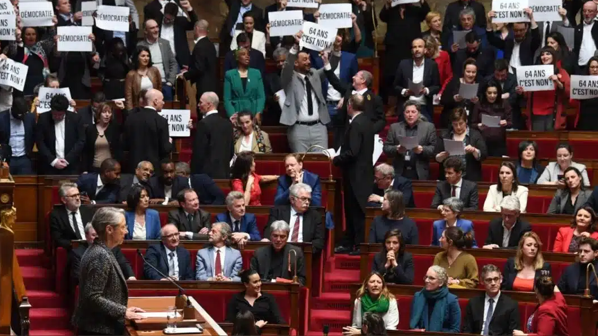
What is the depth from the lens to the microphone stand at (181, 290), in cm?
1017.2
